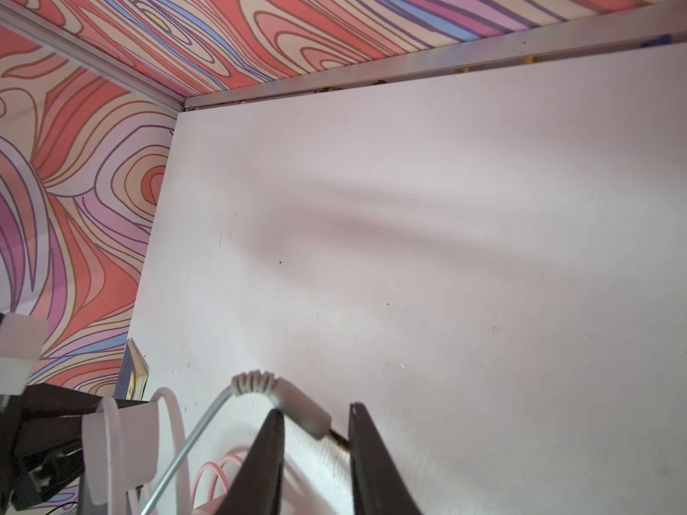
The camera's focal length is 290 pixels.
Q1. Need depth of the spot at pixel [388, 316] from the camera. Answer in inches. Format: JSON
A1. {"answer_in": 10.2}

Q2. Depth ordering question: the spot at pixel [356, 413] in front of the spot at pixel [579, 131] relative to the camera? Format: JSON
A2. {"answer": true}

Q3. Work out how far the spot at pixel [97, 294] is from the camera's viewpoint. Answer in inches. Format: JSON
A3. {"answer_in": 24.8}

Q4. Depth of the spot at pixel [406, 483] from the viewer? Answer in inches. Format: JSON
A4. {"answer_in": 9.2}

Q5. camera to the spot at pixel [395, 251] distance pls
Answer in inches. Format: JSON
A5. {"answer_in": 10.4}

